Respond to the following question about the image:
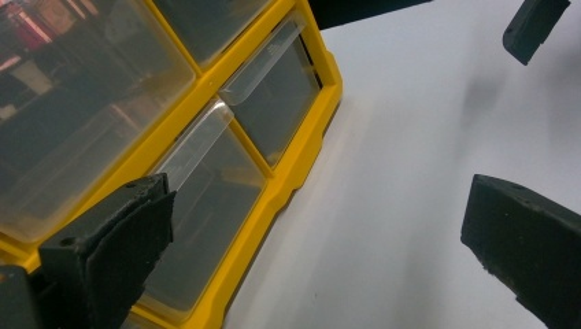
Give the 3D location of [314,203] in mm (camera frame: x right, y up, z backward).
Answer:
(19, -31, -237)

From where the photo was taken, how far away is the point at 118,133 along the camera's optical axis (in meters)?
0.145

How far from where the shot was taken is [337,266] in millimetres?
193

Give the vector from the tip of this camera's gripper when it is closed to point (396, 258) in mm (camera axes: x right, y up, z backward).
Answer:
(55, -49, -67)

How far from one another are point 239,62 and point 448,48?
0.735ft

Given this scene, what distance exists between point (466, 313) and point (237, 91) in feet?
0.589

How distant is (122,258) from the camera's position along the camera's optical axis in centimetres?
6.4

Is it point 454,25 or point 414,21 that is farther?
point 414,21

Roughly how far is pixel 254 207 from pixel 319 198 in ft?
0.175

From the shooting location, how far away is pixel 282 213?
244mm

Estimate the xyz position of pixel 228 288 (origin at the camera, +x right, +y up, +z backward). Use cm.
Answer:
(-4.1, -8.2, -19.7)

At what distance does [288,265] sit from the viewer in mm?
209

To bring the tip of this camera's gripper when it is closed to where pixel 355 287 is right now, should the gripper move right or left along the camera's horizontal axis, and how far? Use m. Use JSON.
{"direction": "right", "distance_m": 0.030}

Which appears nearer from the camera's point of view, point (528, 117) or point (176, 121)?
point (176, 121)

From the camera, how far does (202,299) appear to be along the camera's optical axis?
0.188m

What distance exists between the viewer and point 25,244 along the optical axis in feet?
0.387

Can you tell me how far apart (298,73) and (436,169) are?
14.1cm

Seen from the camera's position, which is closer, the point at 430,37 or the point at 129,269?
the point at 129,269

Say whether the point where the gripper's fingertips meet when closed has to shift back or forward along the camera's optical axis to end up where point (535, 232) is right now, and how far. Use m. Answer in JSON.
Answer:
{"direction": "back", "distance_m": 0.046}

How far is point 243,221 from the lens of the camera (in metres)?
0.216

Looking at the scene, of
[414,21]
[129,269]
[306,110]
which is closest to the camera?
[129,269]

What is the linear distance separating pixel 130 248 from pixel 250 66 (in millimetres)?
166

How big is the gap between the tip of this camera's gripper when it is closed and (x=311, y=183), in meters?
0.140

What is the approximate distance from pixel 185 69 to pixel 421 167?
0.565ft

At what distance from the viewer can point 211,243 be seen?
194 millimetres

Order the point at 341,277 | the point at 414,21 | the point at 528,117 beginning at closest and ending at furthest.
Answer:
the point at 341,277 → the point at 528,117 → the point at 414,21

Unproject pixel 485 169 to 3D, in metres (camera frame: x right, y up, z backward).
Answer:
(0.129, -0.003, -0.195)
